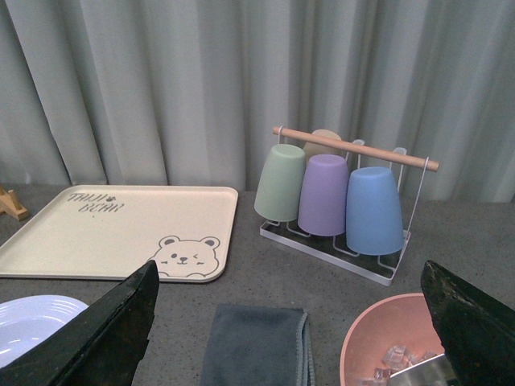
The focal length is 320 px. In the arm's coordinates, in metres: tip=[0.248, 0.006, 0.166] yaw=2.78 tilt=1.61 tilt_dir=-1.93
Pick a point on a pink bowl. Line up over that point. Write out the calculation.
Pink bowl: at (394, 338)
Going straight down, the gripper lands: below the picture
Error right in the picture: about 0.128 m
Error up in the picture: about 0.147 m
Picture right, in the arm's axes = (cos(yaw), sin(yaw)) = (cos(2.78), sin(2.78)) = (-0.935, 0.354)
Picture up, in the arm's axes = (-sin(yaw), cos(yaw)) = (-0.354, -0.935)
Move = error right * picture right + error up * picture up = 0.128 * (-0.935, 0.354) + 0.147 * (-0.354, -0.935) = (-0.172, -0.092) m
Goal = tip + move = (0.248, 0.006) + (-0.172, -0.092) = (0.076, -0.086) m
Length of the move = sqrt((-0.172)^2 + (-0.092)^2) = 0.195 m
Lined up before moving (within 0.02 m)? 0.195 >= 0.02, so no
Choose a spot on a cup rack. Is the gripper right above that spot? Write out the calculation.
Cup rack: at (360, 149)
Going straight down, the gripper lands: below the picture
Error right in the picture: about 0.138 m
Error up in the picture: about 0.369 m
Picture right, in the arm's axes = (cos(yaw), sin(yaw)) = (cos(2.78), sin(2.78)) = (-0.935, 0.354)
Picture up, in the arm's axes = (-sin(yaw), cos(yaw)) = (-0.354, -0.935)
Move = error right * picture right + error up * picture up = 0.138 * (-0.935, 0.354) + 0.369 * (-0.354, -0.935) = (-0.260, -0.296) m
Goal = tip + move = (0.248, 0.006) + (-0.260, -0.296) = (-0.012, -0.290) m
Length of the move = sqrt((-0.260)^2 + (-0.296)^2) = 0.394 m
Lined up (within 0.02 m)? 0.394 >= 0.02, so no
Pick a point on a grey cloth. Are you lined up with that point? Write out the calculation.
Grey cloth: at (257, 346)
Going straight down, the gripper lands: below the picture
Error right in the picture: about -0.017 m
Error up in the picture: about 0.169 m
Picture right, in the arm's axes = (cos(yaw), sin(yaw)) = (cos(2.78), sin(2.78)) = (-0.935, 0.354)
Picture up, in the arm's axes = (-sin(yaw), cos(yaw)) = (-0.354, -0.935)
Move = error right * picture right + error up * picture up = -0.017 * (-0.935, 0.354) + 0.169 * (-0.354, -0.935) = (-0.044, -0.164) m
Goal = tip + move = (0.248, 0.006) + (-0.044, -0.164) = (0.204, -0.158) m
Length of the move = sqrt((-0.044)^2 + (-0.164)^2) = 0.170 m
Lined up (within 0.02 m)? 0.170 >= 0.02, so no
